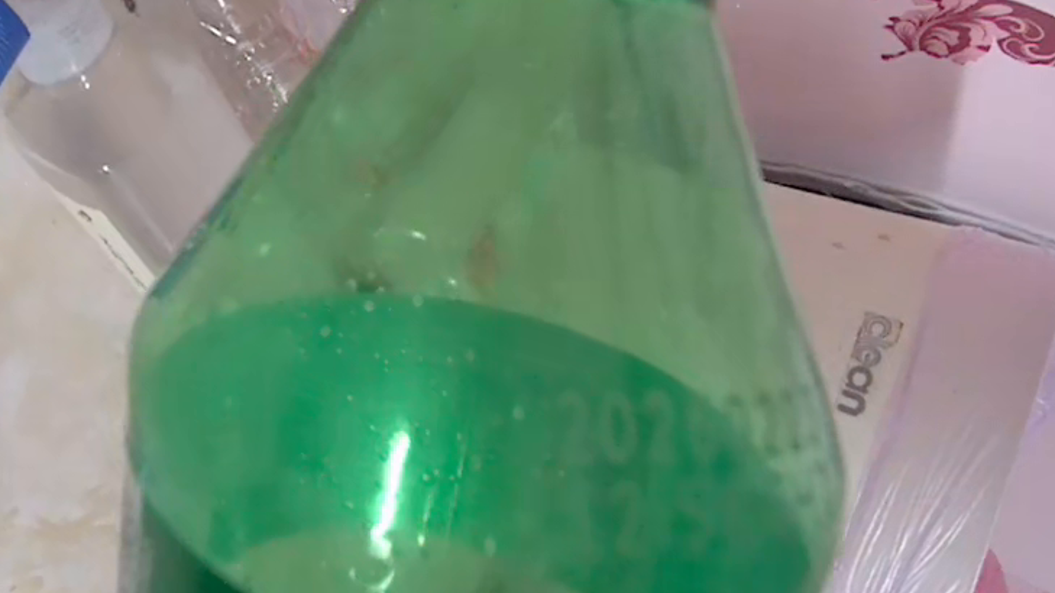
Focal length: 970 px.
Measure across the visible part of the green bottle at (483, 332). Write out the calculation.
Real size ≈ 4.9 cm
Edges: (140, 315), (808, 349)
Size in pixels = √((808 − 140)² + (349 − 315)²) = 669 px
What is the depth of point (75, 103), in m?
0.296
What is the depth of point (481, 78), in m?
0.066
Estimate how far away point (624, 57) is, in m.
0.066
